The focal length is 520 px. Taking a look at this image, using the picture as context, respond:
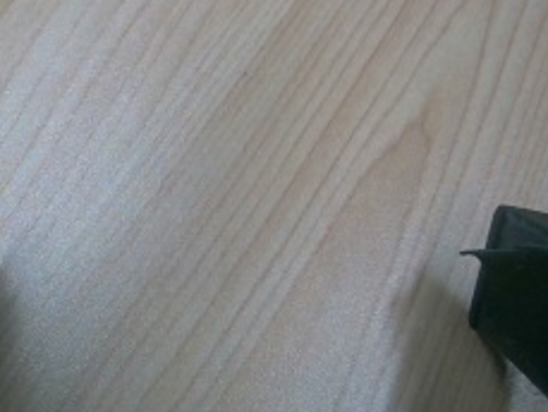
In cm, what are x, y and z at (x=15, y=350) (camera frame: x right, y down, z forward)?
(-4.6, 2.6, 8.4)

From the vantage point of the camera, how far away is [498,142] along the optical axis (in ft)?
0.396

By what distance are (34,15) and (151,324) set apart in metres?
0.080

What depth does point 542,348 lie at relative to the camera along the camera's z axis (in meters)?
0.079

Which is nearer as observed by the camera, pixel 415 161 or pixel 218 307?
pixel 218 307

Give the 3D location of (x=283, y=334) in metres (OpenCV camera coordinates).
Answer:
(0.001, 0.023, 0.094)

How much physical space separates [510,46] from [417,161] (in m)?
0.042

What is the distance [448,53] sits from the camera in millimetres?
130

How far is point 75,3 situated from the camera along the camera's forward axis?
12.1 centimetres

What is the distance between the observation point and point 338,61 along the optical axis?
0.124 metres

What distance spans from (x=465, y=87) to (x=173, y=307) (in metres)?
0.082

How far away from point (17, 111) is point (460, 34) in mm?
103

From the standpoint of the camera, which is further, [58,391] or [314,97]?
[314,97]

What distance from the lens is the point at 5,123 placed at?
0.341 feet

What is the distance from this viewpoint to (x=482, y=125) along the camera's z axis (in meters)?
0.122

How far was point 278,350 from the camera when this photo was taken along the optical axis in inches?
3.65

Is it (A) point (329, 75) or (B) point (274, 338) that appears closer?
(B) point (274, 338)

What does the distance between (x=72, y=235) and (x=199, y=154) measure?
0.102ft

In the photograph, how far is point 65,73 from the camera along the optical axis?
0.112 metres

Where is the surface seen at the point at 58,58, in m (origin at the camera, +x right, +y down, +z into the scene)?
(-0.049, -0.034, 0.113)
